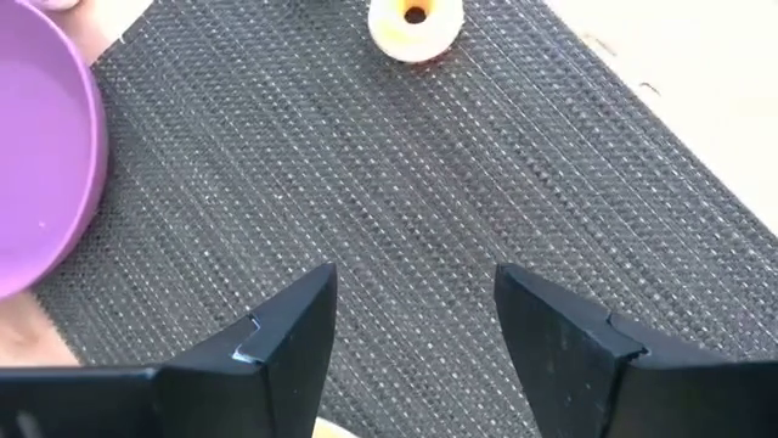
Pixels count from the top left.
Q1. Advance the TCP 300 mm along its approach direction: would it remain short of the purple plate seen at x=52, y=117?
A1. No.

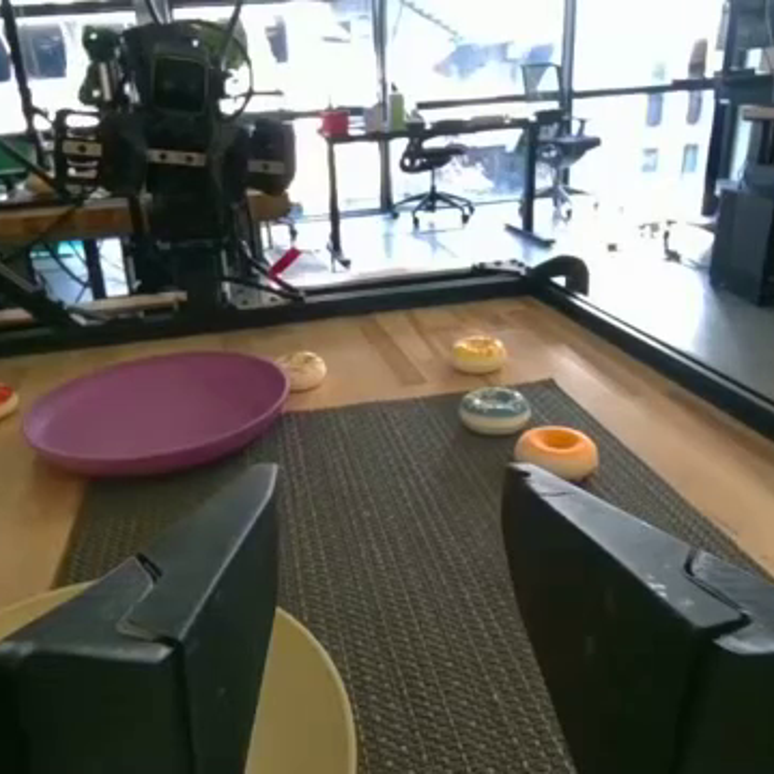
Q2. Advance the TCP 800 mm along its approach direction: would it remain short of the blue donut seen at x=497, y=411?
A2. No.

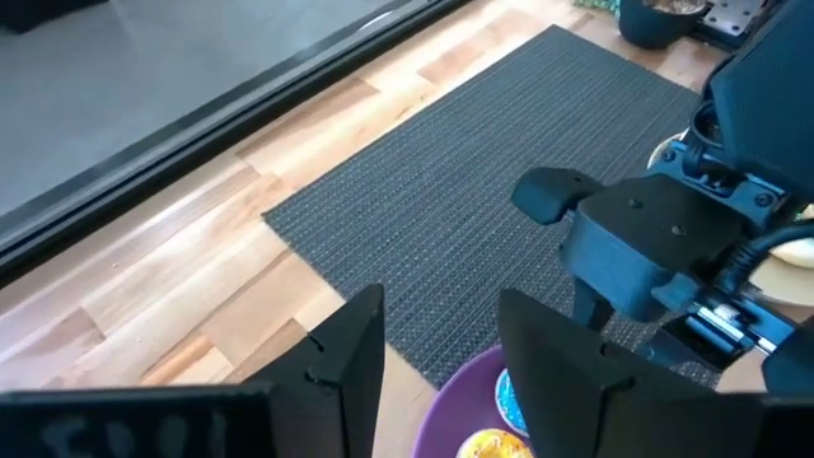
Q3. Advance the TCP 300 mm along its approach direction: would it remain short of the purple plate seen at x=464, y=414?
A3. No.

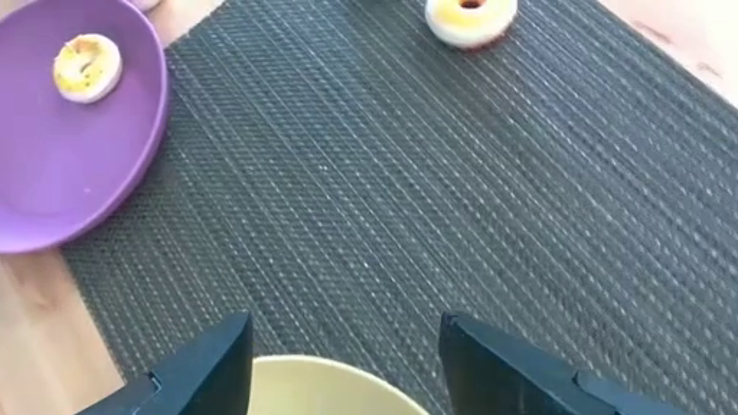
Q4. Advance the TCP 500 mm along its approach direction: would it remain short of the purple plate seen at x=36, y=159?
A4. No.

